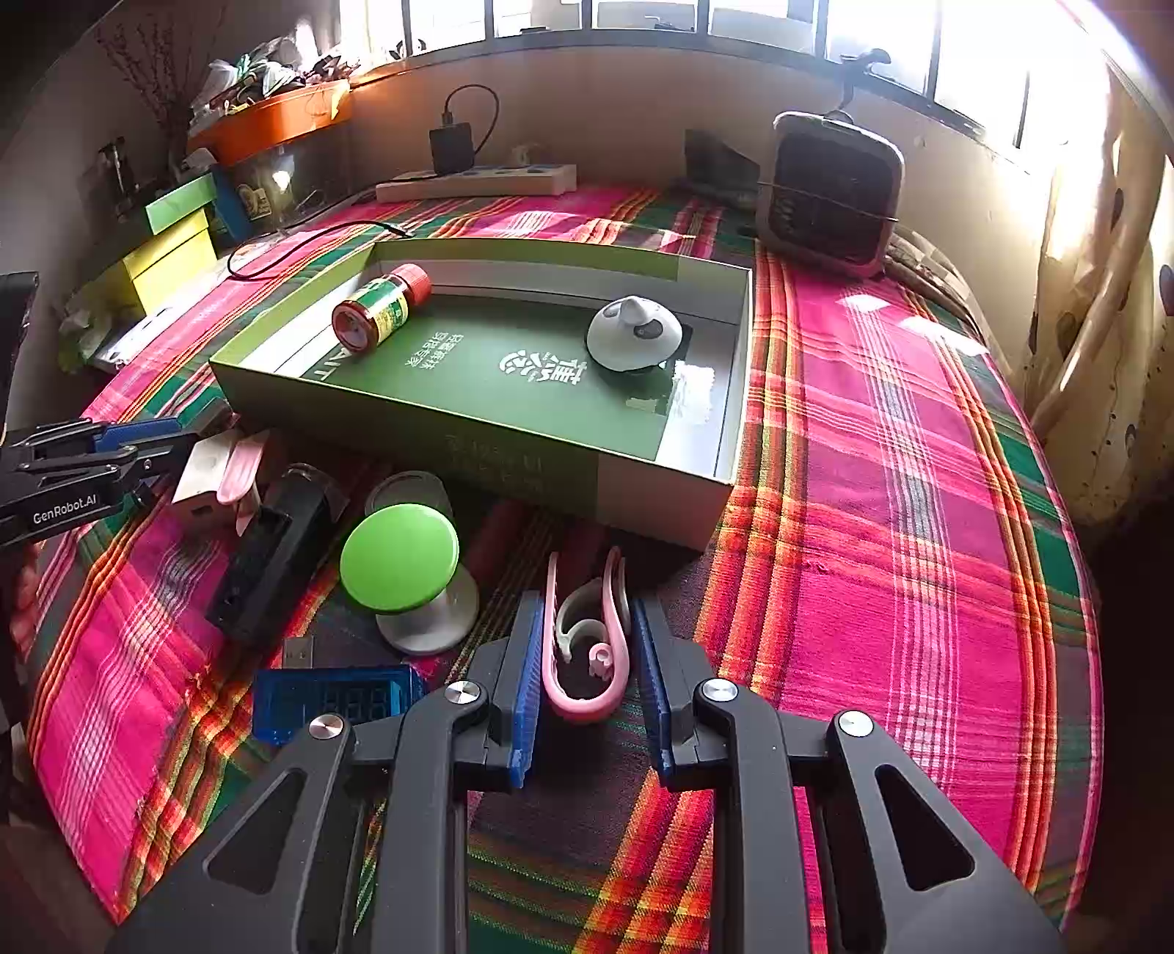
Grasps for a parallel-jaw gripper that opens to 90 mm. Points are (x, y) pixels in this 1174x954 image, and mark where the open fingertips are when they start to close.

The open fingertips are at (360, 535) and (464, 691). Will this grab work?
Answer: Yes

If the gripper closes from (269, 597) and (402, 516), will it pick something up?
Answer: No

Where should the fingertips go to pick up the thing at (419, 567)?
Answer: [[346, 642], [495, 542]]

